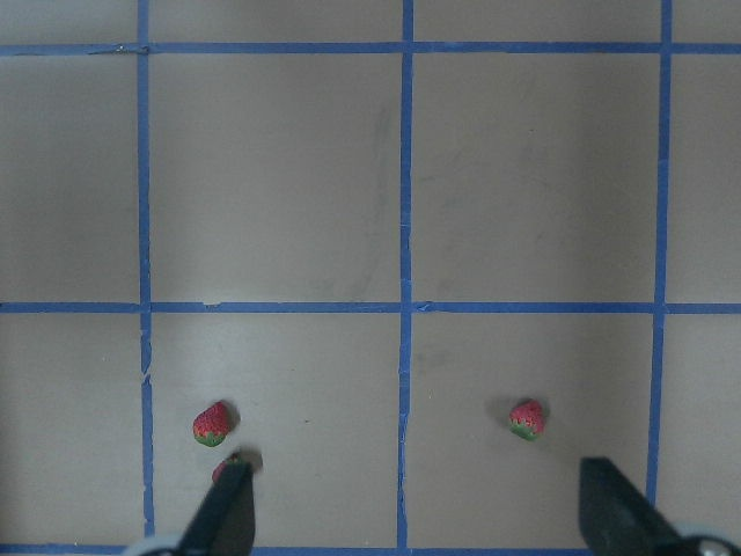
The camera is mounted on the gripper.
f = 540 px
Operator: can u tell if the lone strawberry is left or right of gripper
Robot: From what I can see, right.
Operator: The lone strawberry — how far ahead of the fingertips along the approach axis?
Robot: 12.1 in forward.
